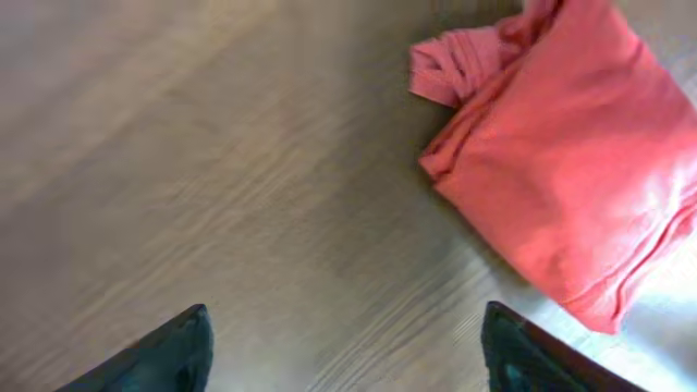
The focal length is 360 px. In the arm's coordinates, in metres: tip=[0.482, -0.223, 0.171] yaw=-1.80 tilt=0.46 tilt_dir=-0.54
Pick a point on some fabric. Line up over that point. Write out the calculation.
Fabric: at (560, 158)
Going straight down, the gripper lands at: (314, 234)
Offset right in the image ≈ 0.169 m
Offset up in the image ≈ 0.059 m
Image right, in the arm's axes = (cos(yaw), sin(yaw)) = (cos(-1.80), sin(-1.80)) = (-0.227, -0.974)
Image up, in the arm's axes = (-sin(yaw), cos(yaw)) = (0.974, -0.227)
Move = offset right × image right + offset up × image up = 0.169 × (-0.227, -0.974) + 0.059 × (0.974, -0.227) = (0.019, -0.178) m
New position = tip + move = (0.482, -0.223) + (0.019, -0.178) = (0.501, -0.401) m
Distance to move = √(0.019² + (-0.178)²) = 0.179 m
Lined up before moving (within 0.02 m)? 0.179 ≥ 0.02, so no
